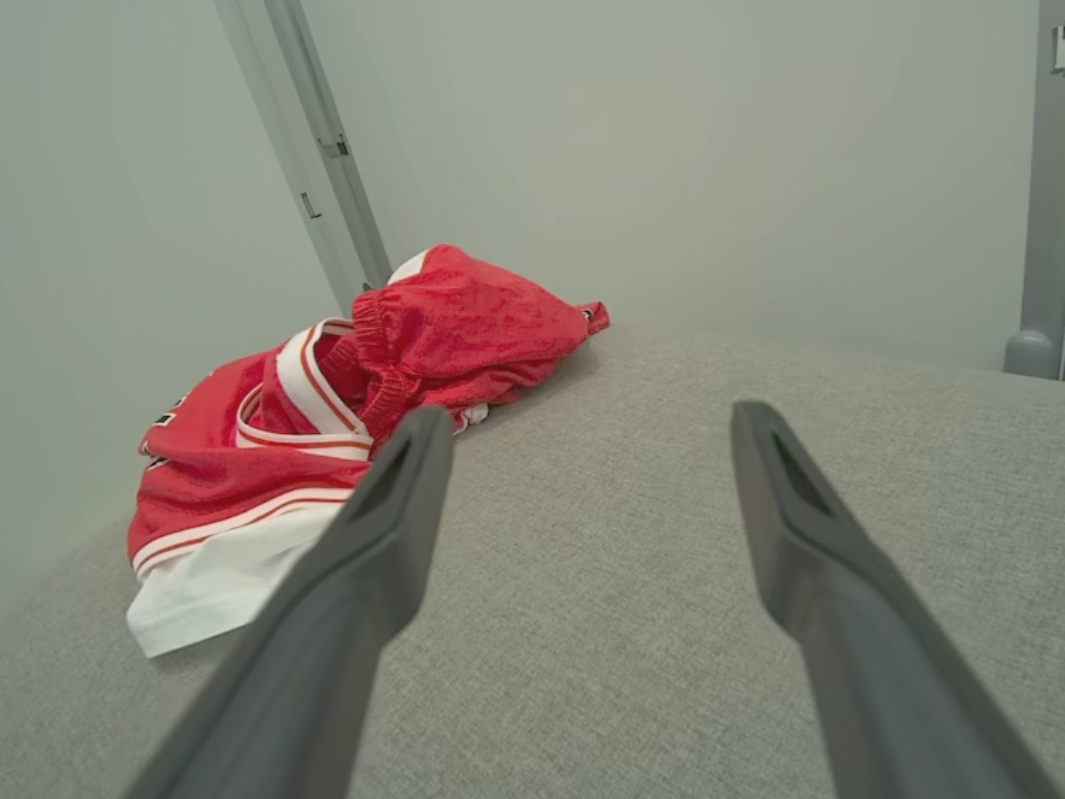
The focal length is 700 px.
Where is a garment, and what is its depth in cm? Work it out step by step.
Pixel: (324, 430)
Endpoints: (135, 574), (508, 271)
Apparent size = √((508 - 135)² + (574 - 271)²) = 481 px
Actual size ≈ 27.6 cm
Distance = focal length × actual size / apparent size = 700 × 27.6 / 481 = 40.2 cm
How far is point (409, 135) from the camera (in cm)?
109.3
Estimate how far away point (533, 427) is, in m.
0.431
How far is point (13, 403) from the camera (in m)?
0.752
